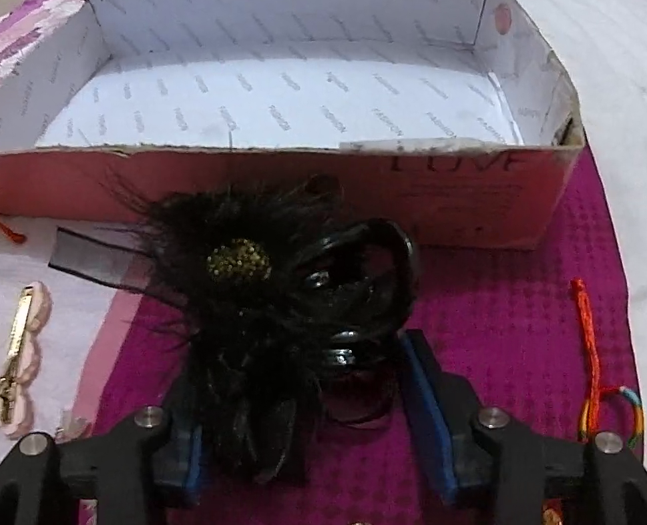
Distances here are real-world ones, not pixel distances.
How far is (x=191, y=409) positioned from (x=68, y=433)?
0.216ft

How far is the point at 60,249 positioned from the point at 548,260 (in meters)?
0.199

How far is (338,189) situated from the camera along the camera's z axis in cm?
11.4

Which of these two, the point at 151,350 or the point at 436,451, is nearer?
the point at 436,451

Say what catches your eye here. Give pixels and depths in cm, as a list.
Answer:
- open pink cardboard box (228, 97): 20.2 cm

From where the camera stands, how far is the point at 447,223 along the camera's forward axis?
0.131 meters

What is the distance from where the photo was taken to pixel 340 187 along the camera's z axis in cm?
11.6

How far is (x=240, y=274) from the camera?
0.286 feet

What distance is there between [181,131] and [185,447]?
0.159m

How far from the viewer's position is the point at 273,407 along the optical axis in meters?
0.085

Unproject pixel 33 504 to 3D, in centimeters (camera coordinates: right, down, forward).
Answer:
(-4.9, 4.3, 4.8)

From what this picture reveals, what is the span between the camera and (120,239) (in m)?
0.153

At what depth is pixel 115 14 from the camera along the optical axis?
22.2 cm

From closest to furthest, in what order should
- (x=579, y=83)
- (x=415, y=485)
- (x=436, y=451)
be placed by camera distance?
(x=436, y=451) → (x=415, y=485) → (x=579, y=83)

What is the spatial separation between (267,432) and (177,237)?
0.052m

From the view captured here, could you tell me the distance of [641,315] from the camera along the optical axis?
11.5 centimetres

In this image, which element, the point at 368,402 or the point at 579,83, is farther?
the point at 579,83

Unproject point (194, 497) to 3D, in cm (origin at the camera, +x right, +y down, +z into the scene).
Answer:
(-2.3, 4.4, 6.4)
